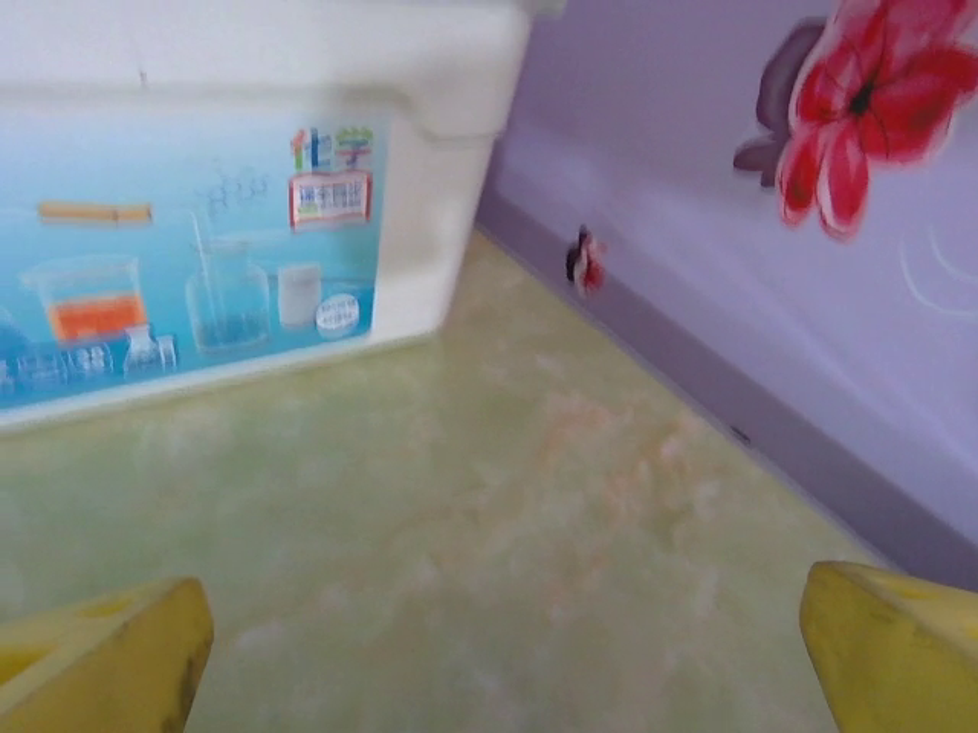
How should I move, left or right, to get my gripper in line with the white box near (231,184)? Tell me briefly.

To line up with the white box near (231,184), the gripper must shift left.

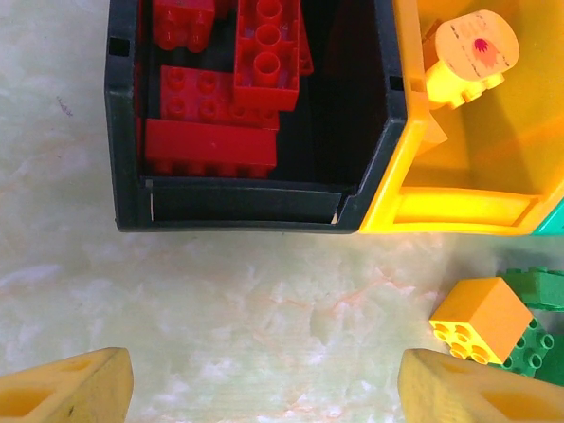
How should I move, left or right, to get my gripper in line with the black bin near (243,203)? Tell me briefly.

To line up with the black bin near (243,203), the gripper must shift left.

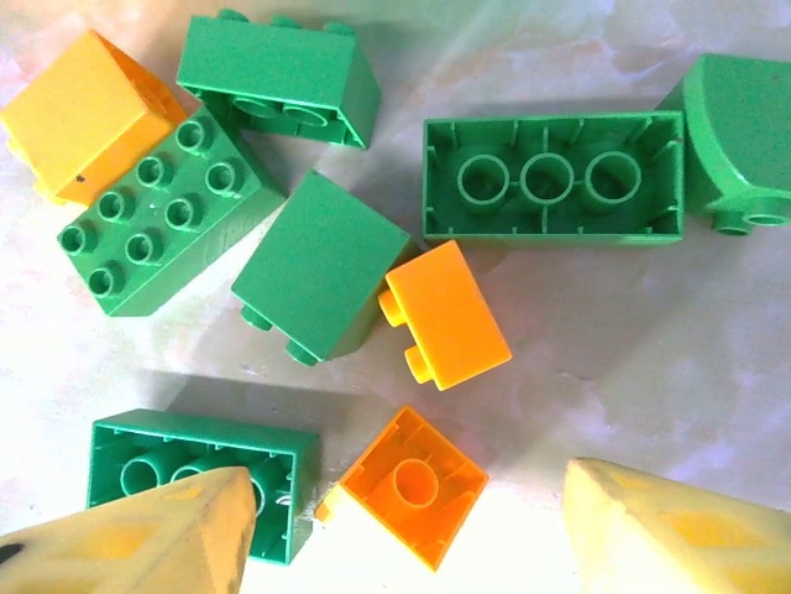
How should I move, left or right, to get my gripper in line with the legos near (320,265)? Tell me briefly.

To line up with the legos near (320,265), the gripper must shift left.

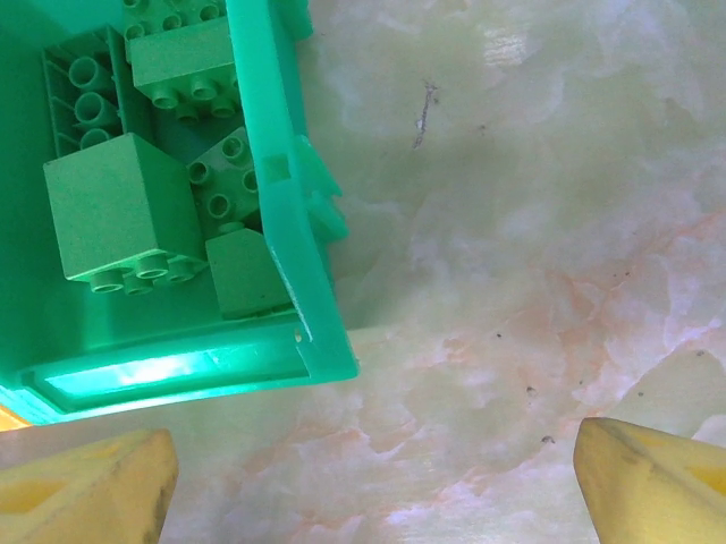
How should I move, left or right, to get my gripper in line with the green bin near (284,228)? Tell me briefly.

To line up with the green bin near (284,228), the gripper must shift left.

